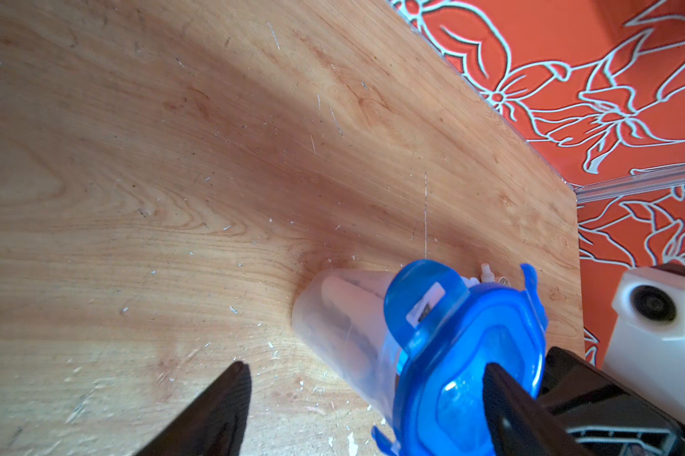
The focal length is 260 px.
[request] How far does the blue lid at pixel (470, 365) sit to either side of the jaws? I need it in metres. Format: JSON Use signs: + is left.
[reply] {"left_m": -0.044}
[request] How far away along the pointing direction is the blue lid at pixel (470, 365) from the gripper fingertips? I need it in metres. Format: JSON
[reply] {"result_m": 0.015}
